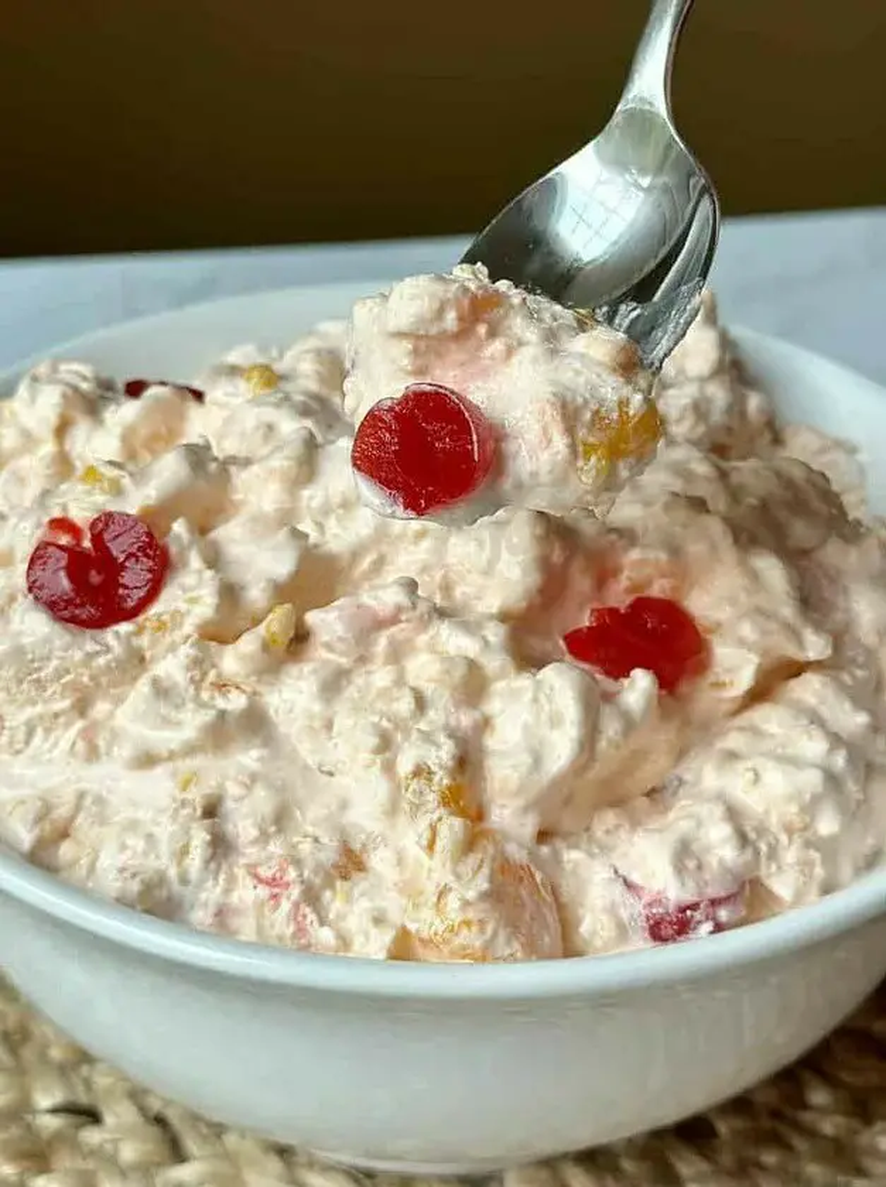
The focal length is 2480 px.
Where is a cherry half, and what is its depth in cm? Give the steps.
Location: (424, 448)
Edge pixels: (351, 450), (493, 448)
Apparent size = sqrt((493 - 351)^2 + (450 - 448)^2) = 142 px
Physical size: about 1.9 cm
Distance from the camera = focal length * physical size / apparent size = 2480 * 1.9 / 142 = 33.2 cm
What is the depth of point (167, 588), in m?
0.36
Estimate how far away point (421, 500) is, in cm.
33.2
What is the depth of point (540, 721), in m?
0.34
